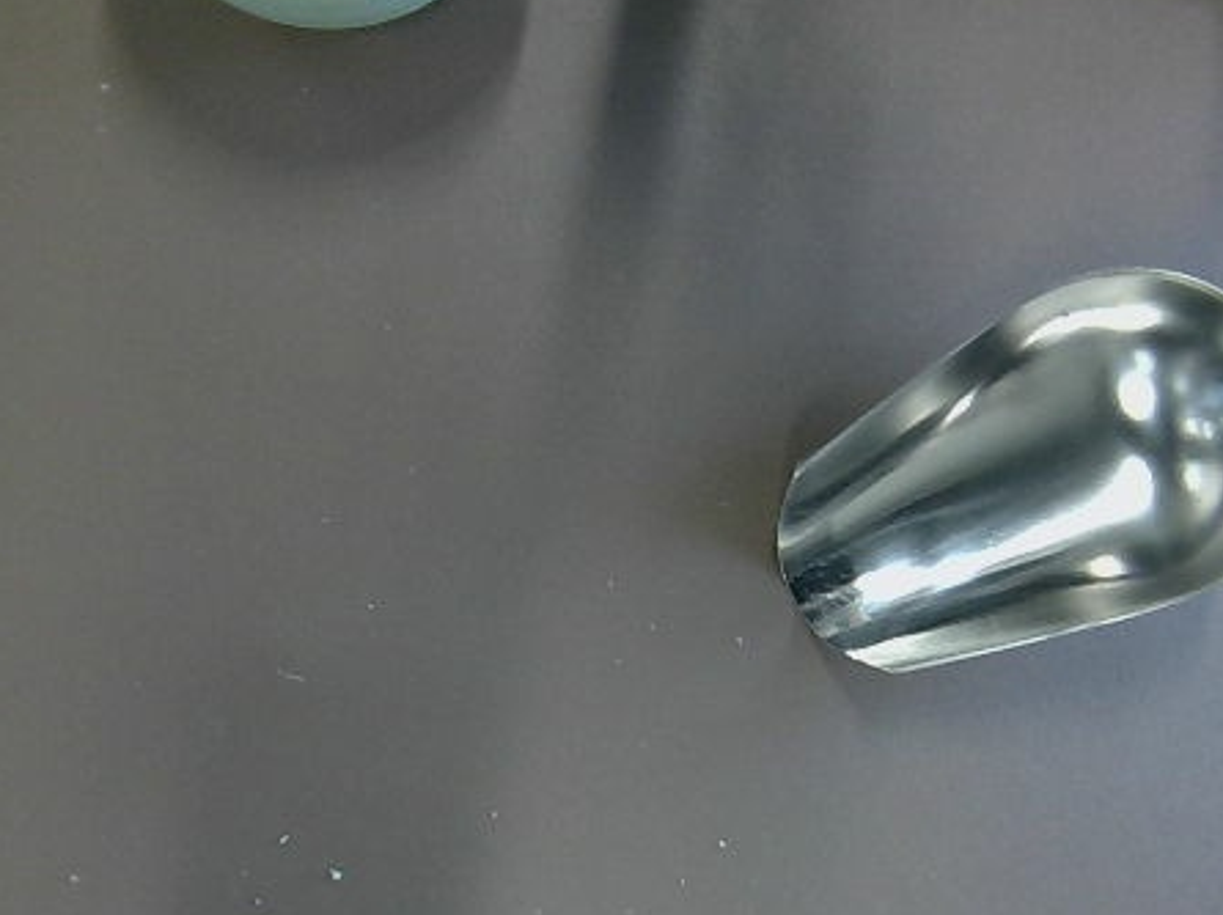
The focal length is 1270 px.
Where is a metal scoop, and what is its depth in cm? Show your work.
Location: (1095, 460)
Edges: (1080, 280), (1185, 595)
Span in pixels = sqrt((1185 - 1080)^2 + (595 - 280)^2) = 332 px
True span ≈ 9.9 cm
Depth = focal length * true span / span in pixels = 1270 * 9.9 / 332 = 37.9 cm
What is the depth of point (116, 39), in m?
0.409
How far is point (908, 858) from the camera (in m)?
0.393
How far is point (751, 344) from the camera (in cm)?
40.4
